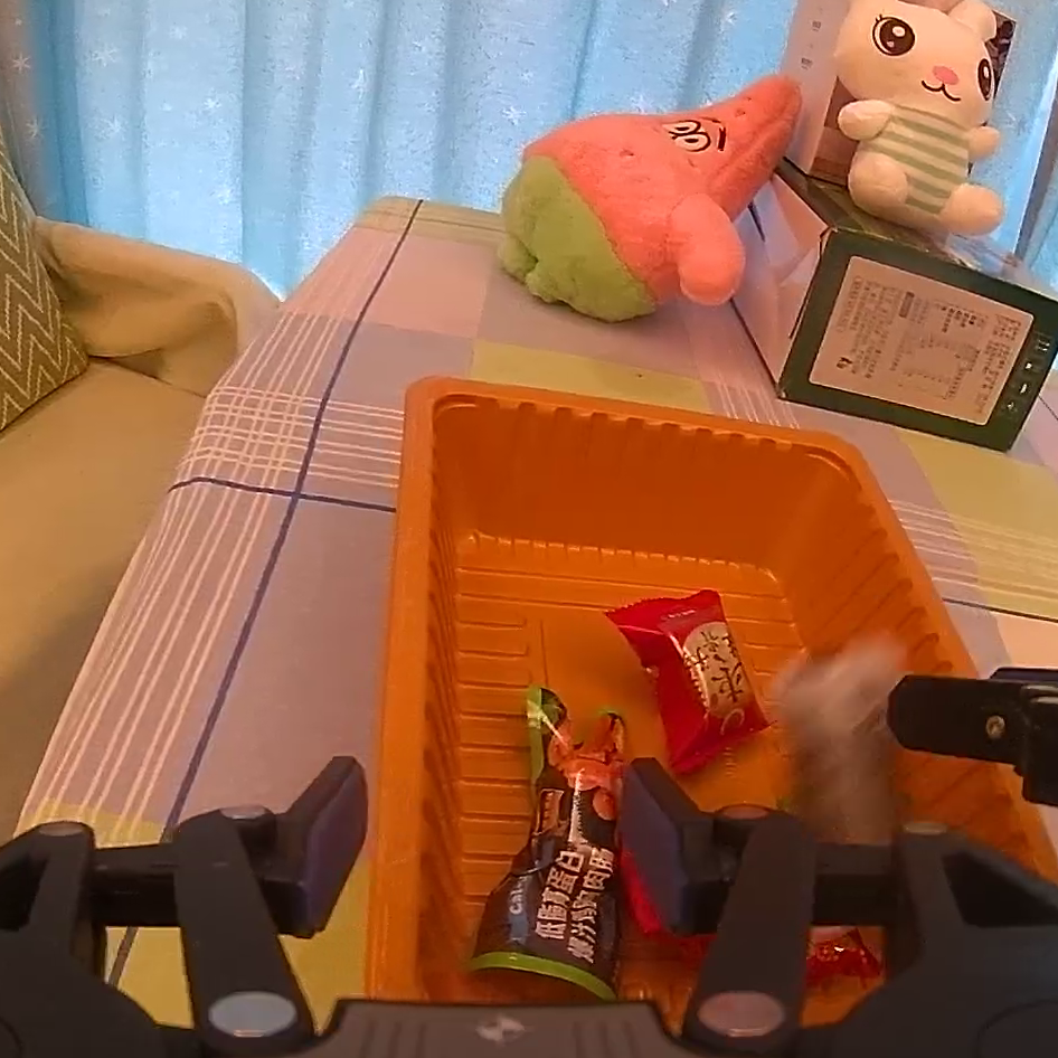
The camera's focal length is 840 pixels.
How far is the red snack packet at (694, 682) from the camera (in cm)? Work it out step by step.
Actual size ≈ 6.2 cm
Edge pixels: (660, 599), (722, 750)
Size in pixels = √((722 − 660)² + (750 − 599)²) = 163 px
Depth = focal length × actual size ÷ size in pixels = 840 × 6.2 ÷ 163 = 32.0 cm
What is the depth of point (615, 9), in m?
0.727
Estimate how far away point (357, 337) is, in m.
0.495
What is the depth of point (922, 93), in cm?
41.8
